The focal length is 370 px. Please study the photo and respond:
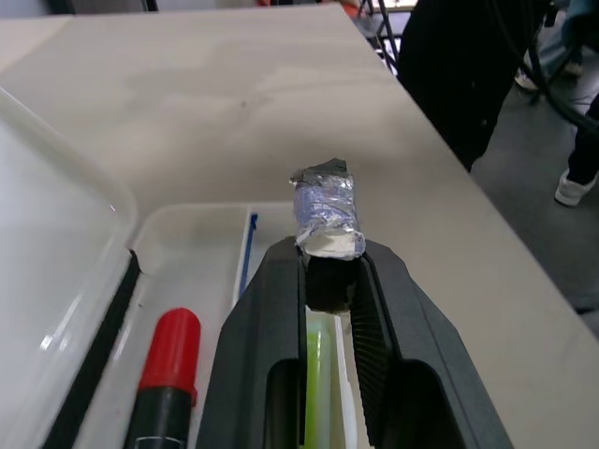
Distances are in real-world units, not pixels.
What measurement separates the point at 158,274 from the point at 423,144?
0.206 m

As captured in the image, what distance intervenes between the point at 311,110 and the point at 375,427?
0.283 meters

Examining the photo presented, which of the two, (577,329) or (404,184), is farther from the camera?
(404,184)

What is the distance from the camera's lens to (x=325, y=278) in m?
0.086

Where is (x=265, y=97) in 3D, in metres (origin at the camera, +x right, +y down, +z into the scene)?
(-0.032, -0.118, 0.339)

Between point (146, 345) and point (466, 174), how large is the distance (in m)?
0.216

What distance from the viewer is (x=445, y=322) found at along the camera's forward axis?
0.068 metres

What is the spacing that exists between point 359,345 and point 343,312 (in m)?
0.015

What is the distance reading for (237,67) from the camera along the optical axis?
0.398m

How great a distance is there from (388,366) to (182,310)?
4.12 inches

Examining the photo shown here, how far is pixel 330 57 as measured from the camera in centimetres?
42.2

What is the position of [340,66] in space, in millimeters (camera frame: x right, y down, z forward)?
(44, -174, 399)

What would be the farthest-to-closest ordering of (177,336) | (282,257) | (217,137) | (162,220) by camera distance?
1. (217,137)
2. (162,220)
3. (177,336)
4. (282,257)

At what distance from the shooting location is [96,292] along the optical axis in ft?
0.499

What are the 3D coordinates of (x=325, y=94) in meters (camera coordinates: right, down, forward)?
(0.024, -0.124, 0.344)

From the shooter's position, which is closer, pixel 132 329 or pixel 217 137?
pixel 132 329

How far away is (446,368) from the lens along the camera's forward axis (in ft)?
0.198

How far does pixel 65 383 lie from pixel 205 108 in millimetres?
250

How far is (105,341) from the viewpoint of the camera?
0.144m

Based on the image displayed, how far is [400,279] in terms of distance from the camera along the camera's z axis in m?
0.075

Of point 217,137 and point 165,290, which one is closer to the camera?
point 165,290

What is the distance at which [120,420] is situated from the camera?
0.130 metres

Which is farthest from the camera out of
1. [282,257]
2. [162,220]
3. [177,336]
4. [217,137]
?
[217,137]
